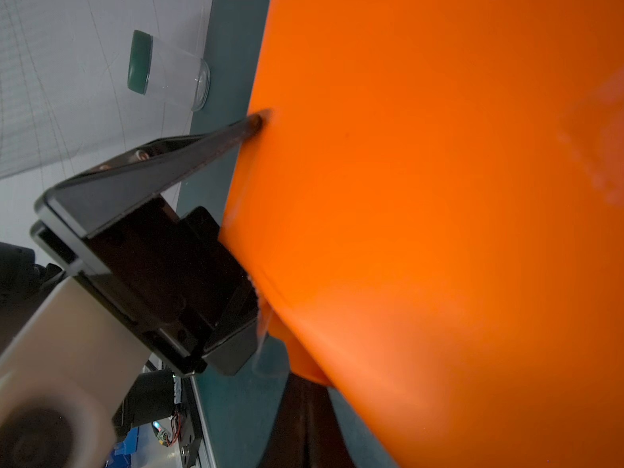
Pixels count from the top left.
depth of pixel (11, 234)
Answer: Approx. 46.9 cm
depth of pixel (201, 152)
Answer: Approx. 10.2 cm
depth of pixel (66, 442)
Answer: Approx. 7.5 cm
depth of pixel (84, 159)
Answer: Approx. 48.8 cm
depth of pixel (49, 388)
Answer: Approx. 7.5 cm
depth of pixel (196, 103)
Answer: Approx. 45.3 cm
